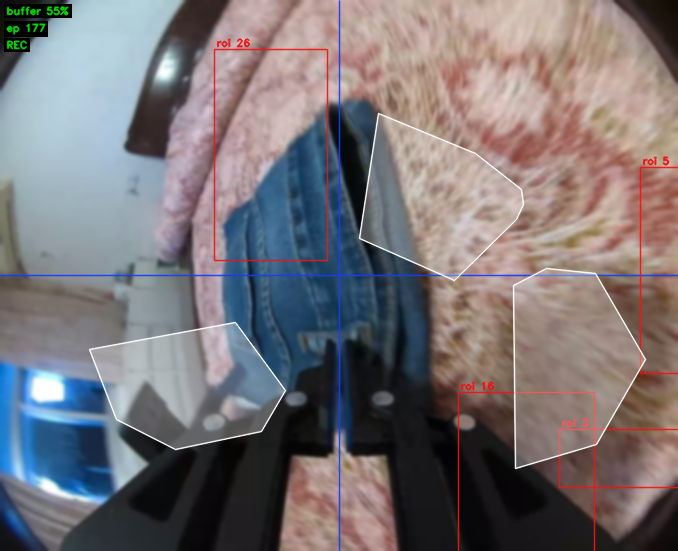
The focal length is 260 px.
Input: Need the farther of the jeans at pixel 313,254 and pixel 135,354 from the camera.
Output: Pixel 135,354.
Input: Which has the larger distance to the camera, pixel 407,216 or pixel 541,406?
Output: Pixel 407,216.
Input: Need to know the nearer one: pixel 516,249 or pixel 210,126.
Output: Pixel 516,249.
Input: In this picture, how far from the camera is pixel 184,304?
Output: 1.726 metres.
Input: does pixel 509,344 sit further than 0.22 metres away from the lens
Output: No.
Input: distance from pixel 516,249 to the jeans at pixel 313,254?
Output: 0.119 metres.
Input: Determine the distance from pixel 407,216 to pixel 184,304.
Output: 1.995 metres.
